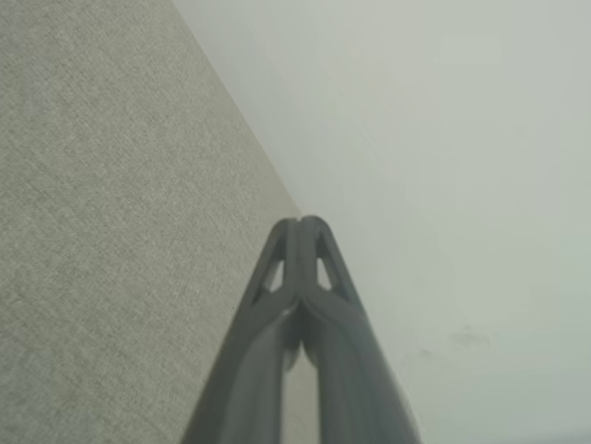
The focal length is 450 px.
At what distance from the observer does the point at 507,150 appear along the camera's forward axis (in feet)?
2.072

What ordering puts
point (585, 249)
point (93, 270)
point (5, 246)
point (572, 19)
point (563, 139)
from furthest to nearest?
point (585, 249) → point (563, 139) → point (572, 19) → point (93, 270) → point (5, 246)

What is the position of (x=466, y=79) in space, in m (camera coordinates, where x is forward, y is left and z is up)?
(0.578, -0.227, 0.189)

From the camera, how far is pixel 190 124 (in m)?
0.319

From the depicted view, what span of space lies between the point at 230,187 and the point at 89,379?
182 millimetres

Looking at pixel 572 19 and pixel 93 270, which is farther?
pixel 572 19

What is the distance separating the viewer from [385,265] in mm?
778

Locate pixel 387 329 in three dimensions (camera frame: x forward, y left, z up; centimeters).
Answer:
(86.8, -17.7, -20.3)

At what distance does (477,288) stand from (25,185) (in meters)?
0.756

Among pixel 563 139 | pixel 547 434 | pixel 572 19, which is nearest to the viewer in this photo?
pixel 572 19

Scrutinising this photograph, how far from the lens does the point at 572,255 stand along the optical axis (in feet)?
2.397

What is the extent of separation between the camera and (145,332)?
219 millimetres

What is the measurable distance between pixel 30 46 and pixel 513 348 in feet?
3.042

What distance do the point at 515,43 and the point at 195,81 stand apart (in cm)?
42.4

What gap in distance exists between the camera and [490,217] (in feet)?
2.301

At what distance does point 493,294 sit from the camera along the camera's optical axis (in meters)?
0.796

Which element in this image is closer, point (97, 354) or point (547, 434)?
point (97, 354)

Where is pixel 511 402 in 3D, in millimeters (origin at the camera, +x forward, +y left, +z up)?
(983, -476, -399)

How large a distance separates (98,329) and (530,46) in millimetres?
583

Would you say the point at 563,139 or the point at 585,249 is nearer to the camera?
the point at 563,139

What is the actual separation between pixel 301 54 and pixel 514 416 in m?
0.928

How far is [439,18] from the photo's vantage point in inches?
21.20

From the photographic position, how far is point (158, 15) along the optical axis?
329 mm
